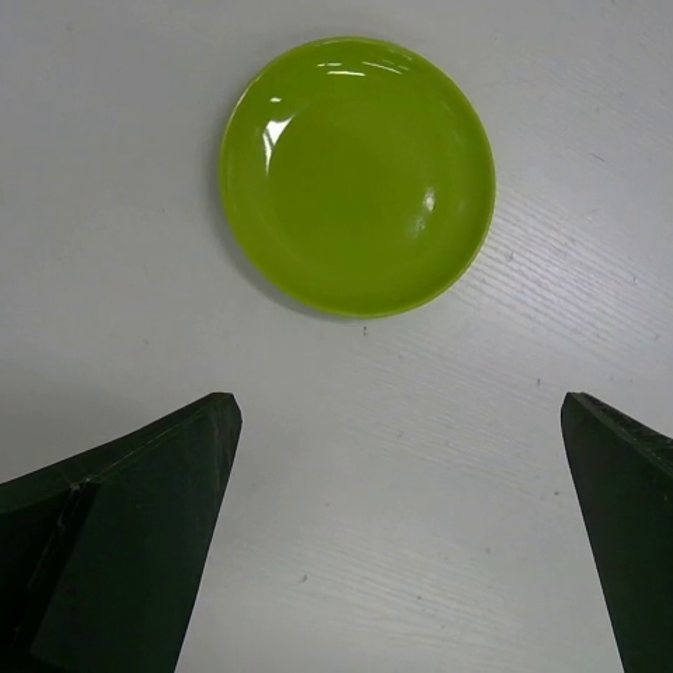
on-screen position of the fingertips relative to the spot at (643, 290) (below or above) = below
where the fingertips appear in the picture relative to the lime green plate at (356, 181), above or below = below
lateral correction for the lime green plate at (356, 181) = left
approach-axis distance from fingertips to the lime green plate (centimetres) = 18.0
